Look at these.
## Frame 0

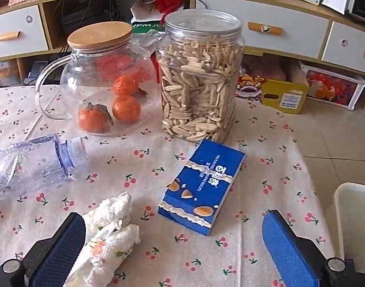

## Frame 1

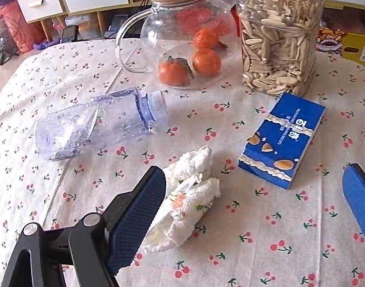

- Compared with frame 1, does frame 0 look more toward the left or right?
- right
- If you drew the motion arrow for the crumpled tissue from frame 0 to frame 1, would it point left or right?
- right
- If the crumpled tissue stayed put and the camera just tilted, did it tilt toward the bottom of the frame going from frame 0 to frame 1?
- yes
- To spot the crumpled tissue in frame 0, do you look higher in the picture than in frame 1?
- no
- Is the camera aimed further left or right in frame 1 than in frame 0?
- left
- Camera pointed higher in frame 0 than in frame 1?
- yes
